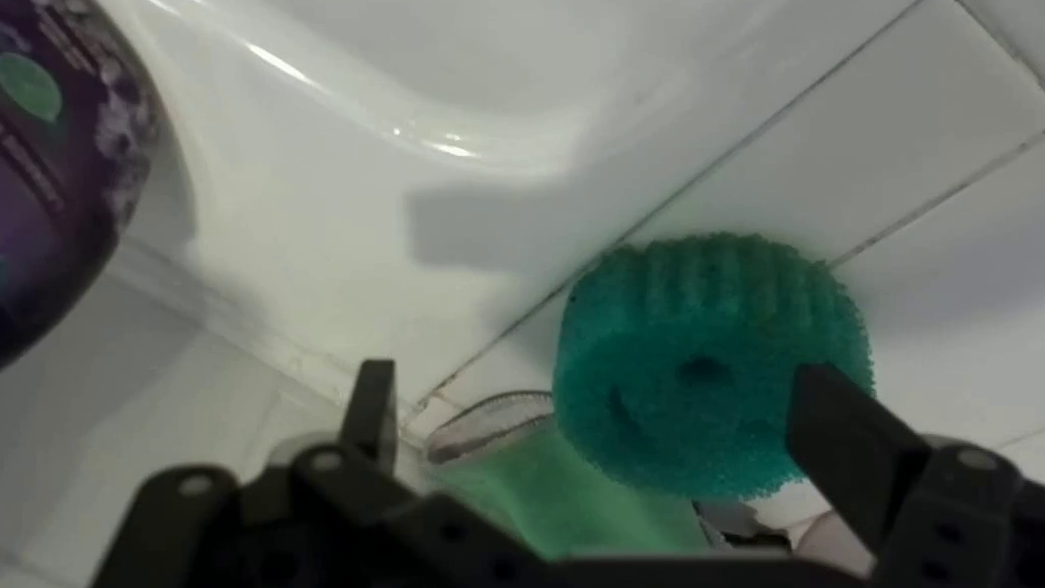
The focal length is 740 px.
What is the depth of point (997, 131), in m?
0.20
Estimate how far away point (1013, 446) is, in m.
0.27
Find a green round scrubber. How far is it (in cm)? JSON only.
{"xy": [703, 312], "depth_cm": 21.0}
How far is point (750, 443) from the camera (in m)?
0.23
